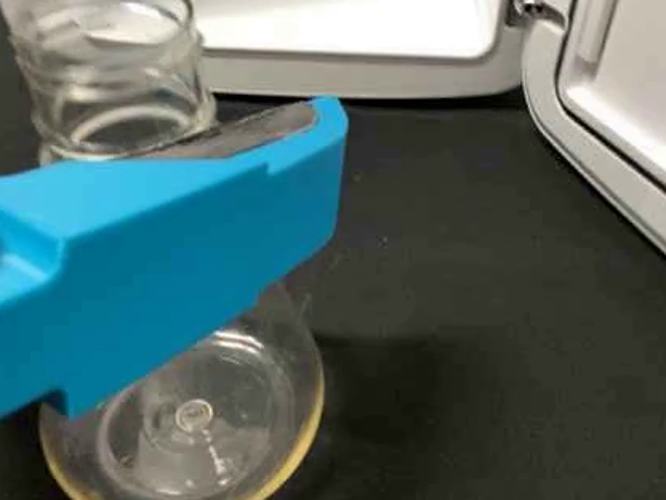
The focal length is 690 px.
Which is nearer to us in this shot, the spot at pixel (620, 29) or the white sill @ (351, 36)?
The spot at pixel (620, 29).
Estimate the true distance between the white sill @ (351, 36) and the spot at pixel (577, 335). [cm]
Around 19.3 cm.
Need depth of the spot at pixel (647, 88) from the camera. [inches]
Around 10.4 in.
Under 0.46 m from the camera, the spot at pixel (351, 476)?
Yep.
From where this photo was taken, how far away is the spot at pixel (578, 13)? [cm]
Around 27.8 cm.
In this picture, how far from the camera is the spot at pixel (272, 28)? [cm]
Around 36.4 cm.
